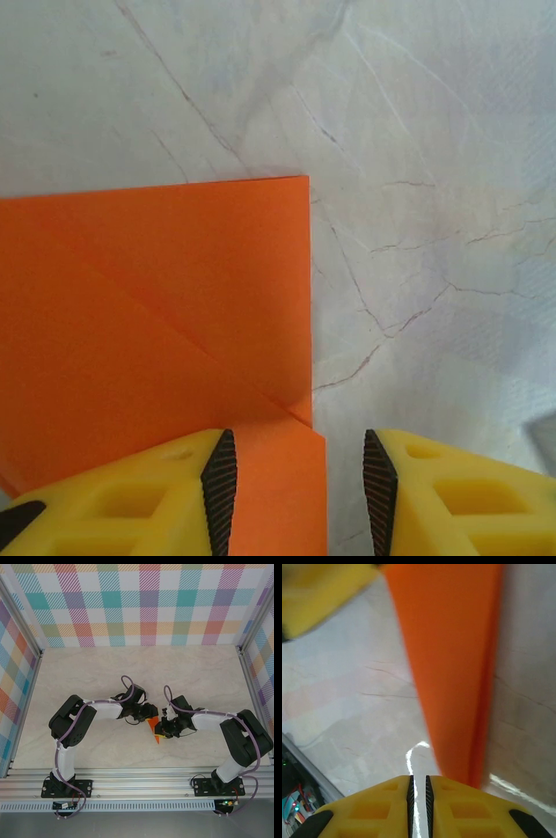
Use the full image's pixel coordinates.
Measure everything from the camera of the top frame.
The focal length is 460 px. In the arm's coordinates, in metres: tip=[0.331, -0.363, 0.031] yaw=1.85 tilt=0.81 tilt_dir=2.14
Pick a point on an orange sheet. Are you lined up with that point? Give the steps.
Orange sheet: at (140, 324)
Spot straight below the gripper: (263, 431)
Error right in the image: about -0.025 m
Error up in the image: about 0.031 m
Image right, in the arm's axes = (cos(yaw), sin(yaw)) = (cos(1.85), sin(1.85)) = (-0.276, 0.961)
Image up, in the arm's axes = (-sin(yaw), cos(yaw)) = (-0.961, -0.276)
Move = error right * image right + error up * image up = -0.025 * (-0.276, 0.961) + 0.031 * (-0.961, -0.276) = (-0.023, -0.033) m
New position = tip + move = (0.331, -0.363) + (-0.023, -0.033) = (0.308, -0.396) m
Distance to move = sqrt((-0.023)^2 + (-0.033)^2) = 0.040 m
Lined up (within 0.02 m)? 0.040 >= 0.02, so no
